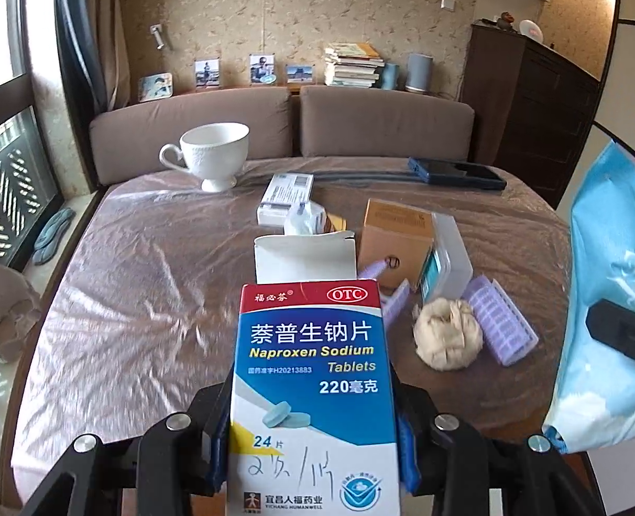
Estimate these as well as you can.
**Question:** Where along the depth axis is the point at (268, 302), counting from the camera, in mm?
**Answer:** approximately 101 mm

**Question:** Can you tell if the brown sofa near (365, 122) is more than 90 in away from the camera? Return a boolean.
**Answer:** false

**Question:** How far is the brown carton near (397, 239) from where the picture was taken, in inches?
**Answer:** approximately 10 in

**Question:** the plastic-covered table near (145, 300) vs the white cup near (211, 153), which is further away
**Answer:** the white cup

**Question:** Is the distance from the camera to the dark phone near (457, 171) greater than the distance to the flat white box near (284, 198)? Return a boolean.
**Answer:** true

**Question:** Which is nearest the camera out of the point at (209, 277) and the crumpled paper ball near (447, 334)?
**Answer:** the crumpled paper ball near (447, 334)

